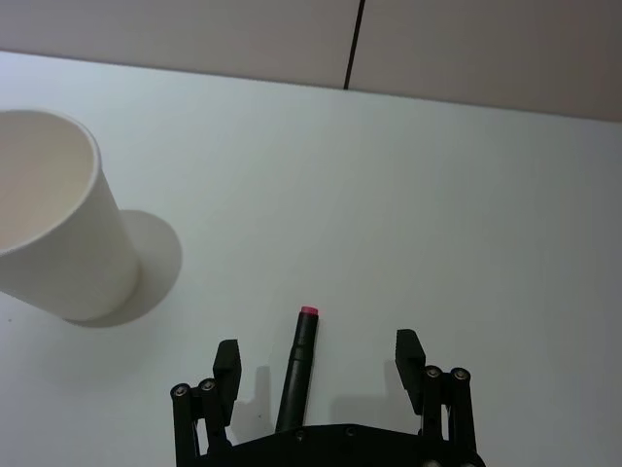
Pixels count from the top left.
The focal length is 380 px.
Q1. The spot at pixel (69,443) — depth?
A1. around 23.7 centimeters

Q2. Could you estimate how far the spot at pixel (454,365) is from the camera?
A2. around 29.0 centimeters

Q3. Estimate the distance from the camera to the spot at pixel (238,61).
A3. around 38.4 centimeters

